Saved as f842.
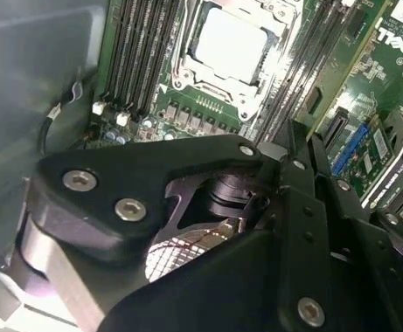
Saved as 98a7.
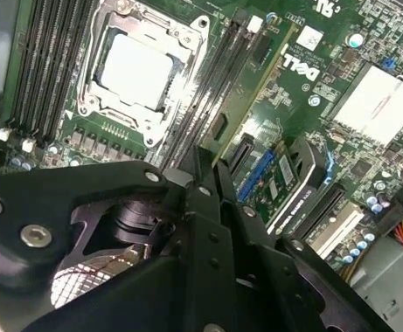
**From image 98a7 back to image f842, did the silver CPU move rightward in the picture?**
yes

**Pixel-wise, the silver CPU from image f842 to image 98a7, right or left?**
left

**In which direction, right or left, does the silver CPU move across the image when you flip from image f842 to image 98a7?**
left

